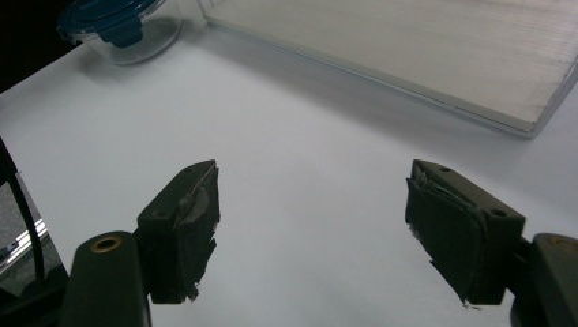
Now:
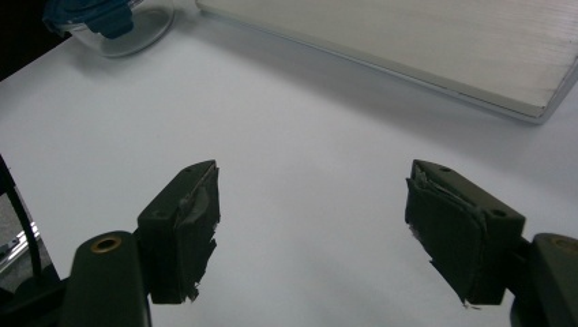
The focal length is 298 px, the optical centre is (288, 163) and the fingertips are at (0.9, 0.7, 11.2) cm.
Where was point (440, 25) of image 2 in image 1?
[438, 42]
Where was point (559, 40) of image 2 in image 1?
[549, 59]
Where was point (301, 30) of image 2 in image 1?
[305, 43]
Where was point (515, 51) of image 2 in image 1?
[509, 68]
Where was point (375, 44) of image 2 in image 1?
[376, 58]
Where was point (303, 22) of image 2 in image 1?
[306, 36]
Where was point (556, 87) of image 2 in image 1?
[546, 104]
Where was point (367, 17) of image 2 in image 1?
[368, 32]
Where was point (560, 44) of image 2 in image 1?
[550, 63]
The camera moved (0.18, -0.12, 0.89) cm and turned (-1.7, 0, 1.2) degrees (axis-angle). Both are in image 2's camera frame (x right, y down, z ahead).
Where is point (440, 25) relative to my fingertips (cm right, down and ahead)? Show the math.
Match in image 1: (438, 42)
Lens distortion: small
With the camera's turn undone = (438, 42) rotated by (1.7, 0, -1.2) degrees = (437, 28)
Parallax in x = 437 - 440 = -3 px, too small to triangulate
Depth by eye ~ 25.2 cm
Right of the camera ~ 13.1 cm
Down from the camera ~ -11.8 cm
From the fingertips = (right, down, depth) - fingertips = (13.1, -11.8, 25.2) - (0.9, 0.7, 11.2) = (12.2, -12.5, 14.0) cm
Would the fingertips close on that exact spot? no
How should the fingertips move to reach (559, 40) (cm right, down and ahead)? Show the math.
Match in image 1: (549, 59)
Lens distortion: small
With the camera's turn undone = (549, 59) rotated by (1.7, 0, -1.2) degrees = (550, 43)
Parallax in x = 550 - 559 = -9 px, too small to triangulate
Depth by eye ~ 21.4 cm
Right of the camera ~ 19.7 cm
Down from the camera ~ -8.9 cm
From the fingertips = (right, down, depth) - fingertips = (19.7, -8.9, 21.4) - (0.9, 0.7, 11.2) = (18.8, -9.6, 10.2) cm
Would the fingertips close on that exact spot? no
